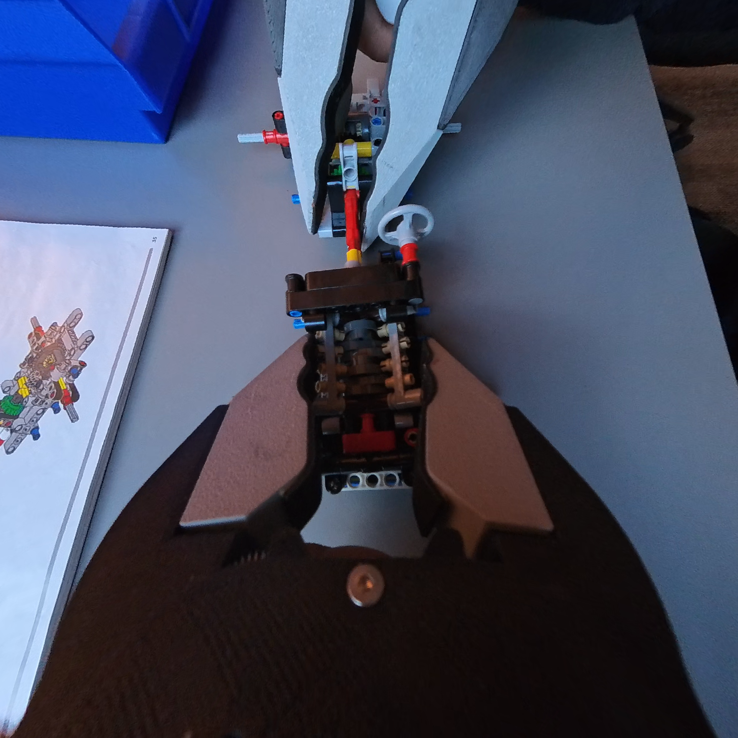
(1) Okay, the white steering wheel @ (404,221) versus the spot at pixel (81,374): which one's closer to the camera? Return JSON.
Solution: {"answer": "white steering wheel @ (404,221)"}
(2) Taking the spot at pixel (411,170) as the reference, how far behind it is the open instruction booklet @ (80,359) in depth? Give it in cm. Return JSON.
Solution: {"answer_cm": 3.3}
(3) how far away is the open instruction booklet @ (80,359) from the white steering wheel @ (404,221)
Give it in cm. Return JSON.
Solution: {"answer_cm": 19.1}
